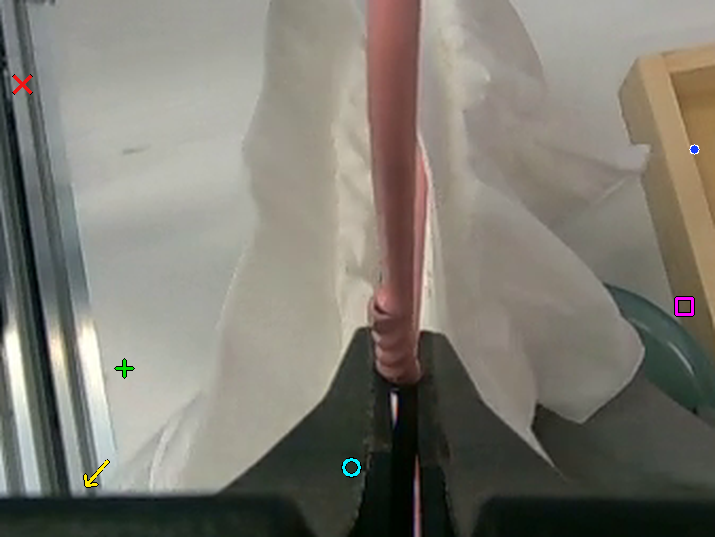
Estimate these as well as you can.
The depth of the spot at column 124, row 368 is 0.503 m.
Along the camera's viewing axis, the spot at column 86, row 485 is 0.490 m out.
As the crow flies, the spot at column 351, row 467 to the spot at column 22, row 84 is 0.536 m.
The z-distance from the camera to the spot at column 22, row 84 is 0.554 m.
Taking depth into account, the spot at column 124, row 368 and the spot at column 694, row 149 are 0.372 m apart.
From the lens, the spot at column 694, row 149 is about 0.503 m away.
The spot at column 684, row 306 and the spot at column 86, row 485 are 0.359 m apart.
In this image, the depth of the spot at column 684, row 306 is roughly 0.471 m.
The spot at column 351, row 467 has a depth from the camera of 0.086 m.
